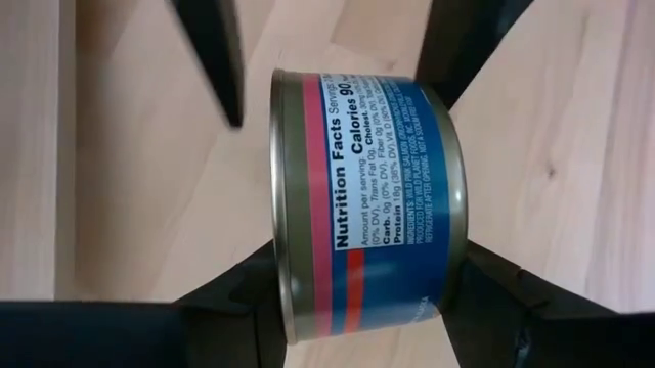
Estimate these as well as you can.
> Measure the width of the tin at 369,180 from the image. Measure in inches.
1.8 inches, roughly.
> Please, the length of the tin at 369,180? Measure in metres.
0.068 metres end to end.
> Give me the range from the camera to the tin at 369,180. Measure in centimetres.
The depth is 7.5 centimetres.
